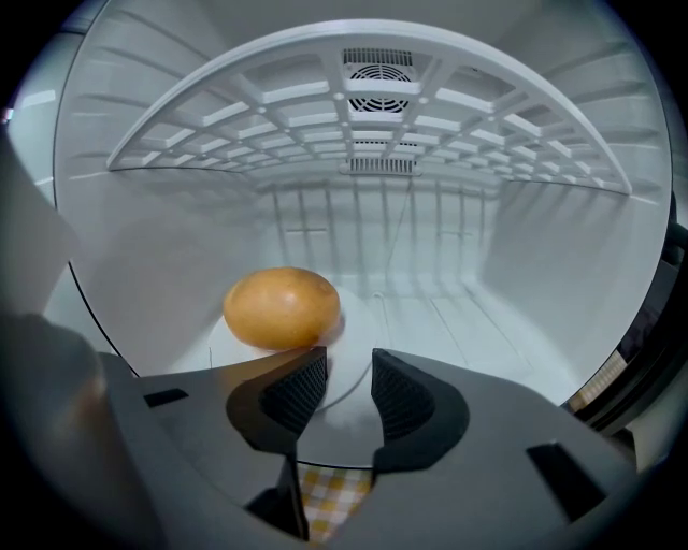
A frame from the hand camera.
which one is more distant the spot at (386, 197) or the spot at (363, 401)
the spot at (386, 197)
Work out how far the spot at (471, 392) is from the spot at (214, 246). Answer in centimetres. No need to be exact.
22 cm
Give the pixel coordinates of a can.
no can visible
Point to the food, then give the depth in centimetres.
(282, 308), 9 cm
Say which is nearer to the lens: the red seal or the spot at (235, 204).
not in this picture
